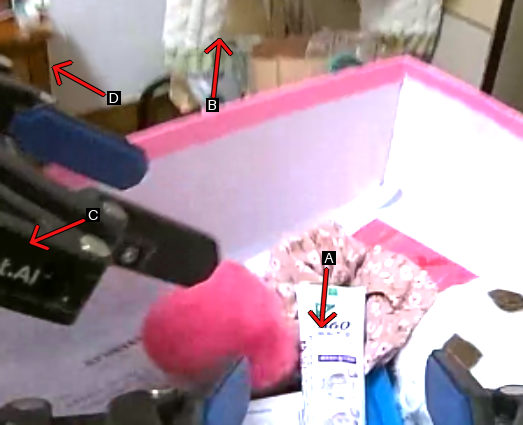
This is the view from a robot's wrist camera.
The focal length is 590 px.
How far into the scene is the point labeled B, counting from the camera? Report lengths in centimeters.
105.9

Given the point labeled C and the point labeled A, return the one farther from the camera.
point labeled A

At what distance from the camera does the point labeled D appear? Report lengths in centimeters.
151.2

